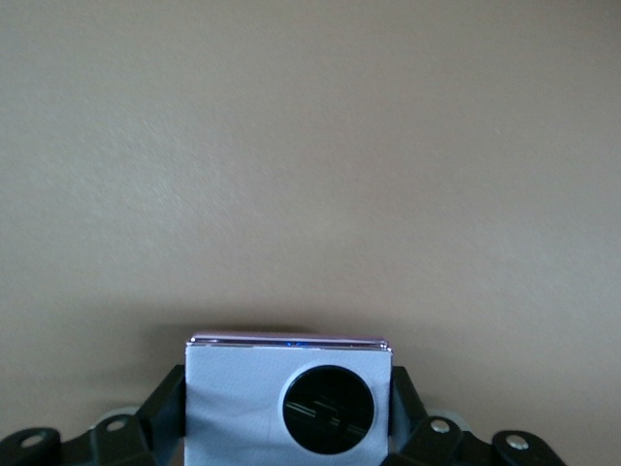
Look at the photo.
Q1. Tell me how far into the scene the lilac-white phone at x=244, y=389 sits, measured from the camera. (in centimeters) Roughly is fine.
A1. 13 centimeters.

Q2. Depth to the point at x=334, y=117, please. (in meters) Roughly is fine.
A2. 0.18 meters.

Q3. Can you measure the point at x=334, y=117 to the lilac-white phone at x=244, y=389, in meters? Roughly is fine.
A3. 0.13 meters.

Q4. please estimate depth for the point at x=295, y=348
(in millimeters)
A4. 130 millimeters.

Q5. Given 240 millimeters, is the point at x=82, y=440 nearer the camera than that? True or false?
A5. True.

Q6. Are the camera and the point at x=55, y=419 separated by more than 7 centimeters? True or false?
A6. True.

